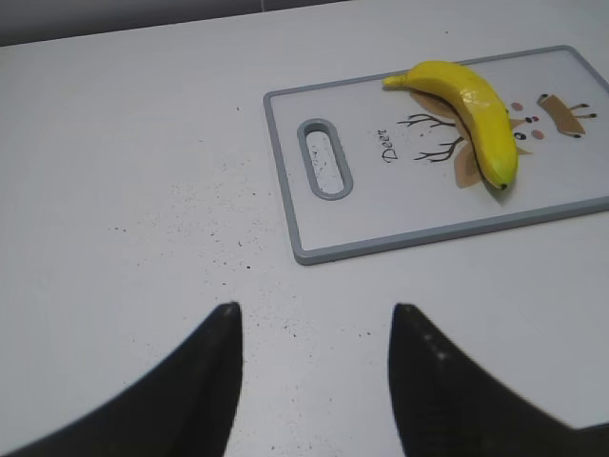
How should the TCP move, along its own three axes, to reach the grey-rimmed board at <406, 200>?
3.4 inches right / 2.5 inches down / 11.7 inches forward
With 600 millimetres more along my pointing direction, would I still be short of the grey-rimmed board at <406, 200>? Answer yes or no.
no
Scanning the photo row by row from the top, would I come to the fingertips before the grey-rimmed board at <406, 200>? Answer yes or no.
no
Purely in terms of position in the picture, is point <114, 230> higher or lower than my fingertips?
higher
